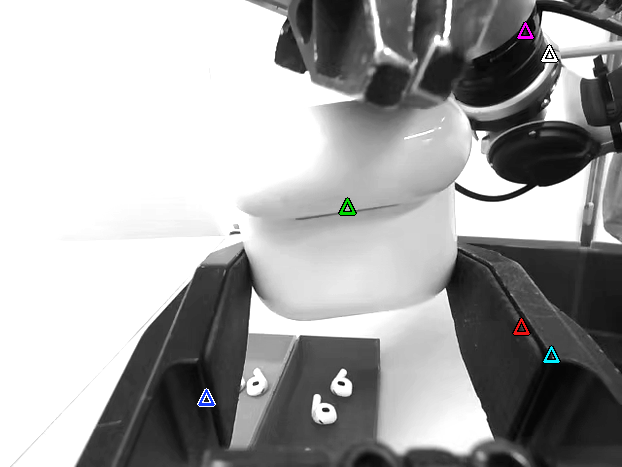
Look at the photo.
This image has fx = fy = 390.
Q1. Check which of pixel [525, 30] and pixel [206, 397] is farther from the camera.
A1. Pixel [525, 30]

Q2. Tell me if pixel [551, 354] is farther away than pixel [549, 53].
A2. No

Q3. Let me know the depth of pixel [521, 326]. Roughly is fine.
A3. 6 centimetres

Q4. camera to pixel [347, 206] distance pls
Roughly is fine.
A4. 8 centimetres

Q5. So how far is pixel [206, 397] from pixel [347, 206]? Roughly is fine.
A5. 4 centimetres

